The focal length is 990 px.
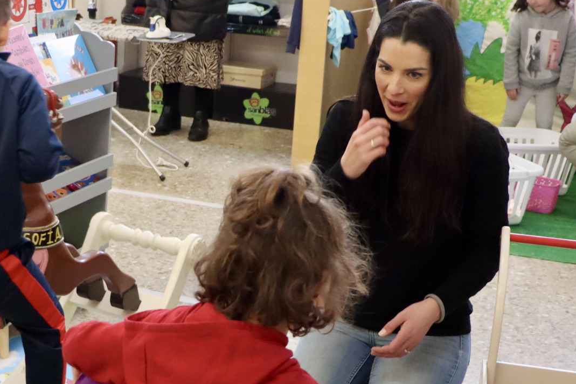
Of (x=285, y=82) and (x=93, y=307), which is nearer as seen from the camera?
(x=93, y=307)

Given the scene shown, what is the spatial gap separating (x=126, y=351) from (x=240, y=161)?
4.22 m

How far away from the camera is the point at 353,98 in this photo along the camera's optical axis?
2.54 metres

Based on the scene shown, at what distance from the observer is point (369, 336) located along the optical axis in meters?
2.60

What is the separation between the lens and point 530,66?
5631 millimetres

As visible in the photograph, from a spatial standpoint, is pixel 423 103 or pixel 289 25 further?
pixel 289 25

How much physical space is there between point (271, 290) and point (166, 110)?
15.7ft

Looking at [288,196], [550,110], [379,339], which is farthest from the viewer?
[550,110]

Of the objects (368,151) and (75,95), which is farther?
(75,95)

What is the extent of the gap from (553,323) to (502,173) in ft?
4.91

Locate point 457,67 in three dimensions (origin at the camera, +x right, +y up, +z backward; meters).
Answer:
(0.37, 0.28, -2.35)

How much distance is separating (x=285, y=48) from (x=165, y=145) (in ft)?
4.26

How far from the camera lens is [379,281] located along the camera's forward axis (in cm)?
253

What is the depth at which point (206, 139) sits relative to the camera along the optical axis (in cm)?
598

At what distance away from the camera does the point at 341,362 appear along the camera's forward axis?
2.58m

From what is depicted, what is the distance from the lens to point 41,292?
2255 millimetres

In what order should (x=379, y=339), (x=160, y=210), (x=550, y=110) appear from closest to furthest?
(x=379, y=339) → (x=160, y=210) → (x=550, y=110)

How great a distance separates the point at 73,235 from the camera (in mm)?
3863

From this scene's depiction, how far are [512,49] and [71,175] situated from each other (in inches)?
118

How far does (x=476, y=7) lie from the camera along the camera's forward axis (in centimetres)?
620

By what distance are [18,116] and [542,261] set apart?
117 inches

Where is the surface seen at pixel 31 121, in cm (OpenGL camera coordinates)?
(-55, 15, -211)

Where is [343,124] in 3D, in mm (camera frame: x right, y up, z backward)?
(132, 164, -2498)
